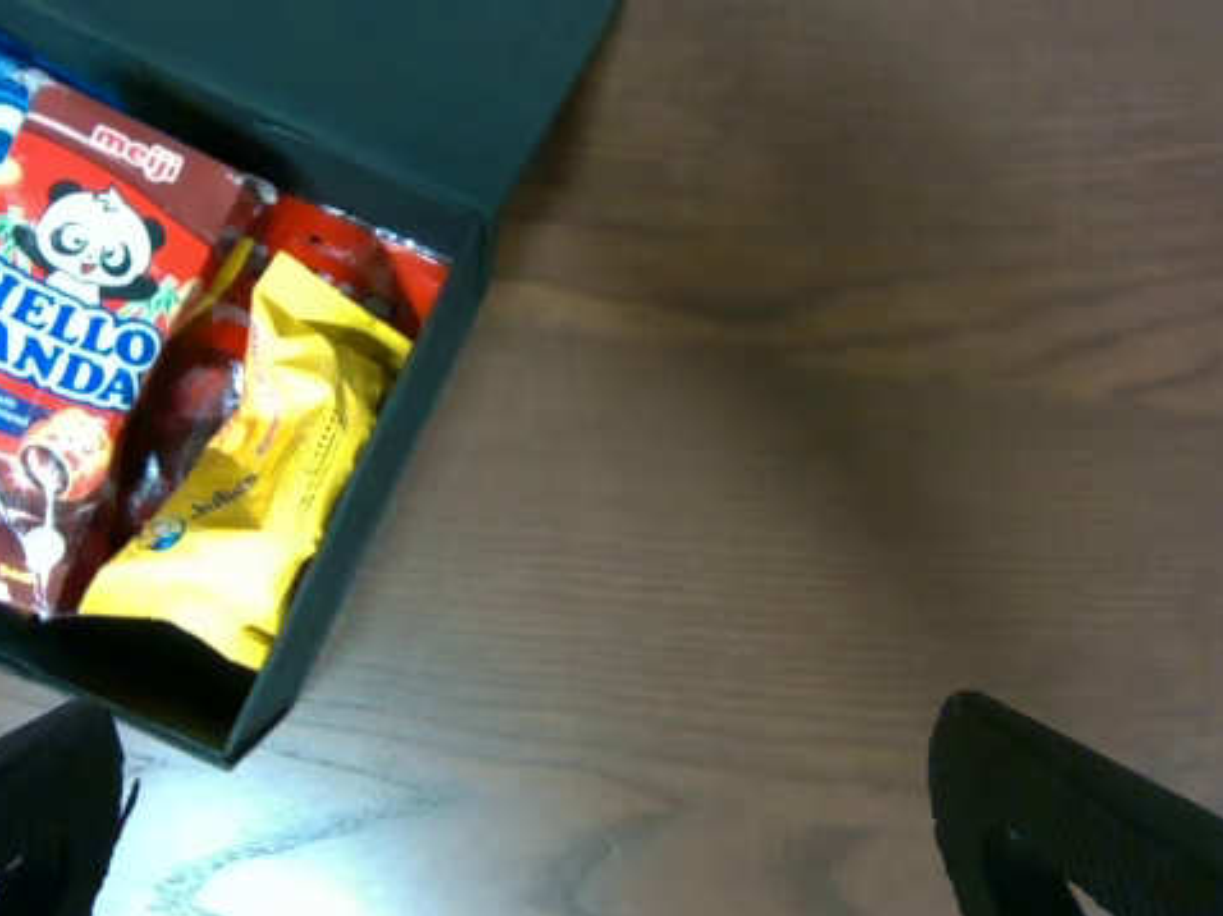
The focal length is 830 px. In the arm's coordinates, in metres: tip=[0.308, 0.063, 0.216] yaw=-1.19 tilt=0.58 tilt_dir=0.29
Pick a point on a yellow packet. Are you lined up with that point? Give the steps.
Yellow packet: at (203, 574)
Going straight down, the gripper lands at: (478, 638)
Error right in the image ≈ -0.080 m
Error up in the image ≈ 0.022 m
Image right, in the arm's axes = (cos(yaw), sin(yaw)) = (cos(-1.19), sin(-1.19)) = (0.372, -0.928)
Image up, in the arm's axes = (-sin(yaw), cos(yaw)) = (0.928, 0.372)
Move = error right · image right + error up · image up = -0.080 · (0.372, -0.928) + 0.022 · (0.928, 0.372) = (-0.009, 0.082) m
New position = tip + move = (0.308, 0.063) + (-0.009, 0.082) = (0.299, 0.145) m
Distance to move = √((-0.009)² + 0.082²) = 0.082 m
Lined up (within 0.02 m)? 0.082 ≥ 0.02, so no
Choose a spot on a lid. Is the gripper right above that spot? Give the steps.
Lid: at (472, 49)
Going straight down, the gripper lands at: (478, 638)
Error right in the image ≈ -0.006 m
Error up in the image ≈ 0.235 m
Image right, in the arm's axes = (cos(yaw), sin(yaw)) = (cos(-1.19), sin(-1.19)) = (0.372, -0.928)
Image up, in the arm's axes = (-sin(yaw), cos(yaw)) = (0.928, 0.372)
Move = error right · image right + error up · image up = -0.006 · (0.372, -0.928) + 0.235 · (0.928, 0.372) = (0.216, 0.093) m
New position = tip + move = (0.308, 0.063) + (0.216, 0.093) = (0.524, 0.156) m
Distance to move = √(0.216² + 0.093²) = 0.235 m
Lined up (within 0.02 m)? 0.235 ≥ 0.02, so no
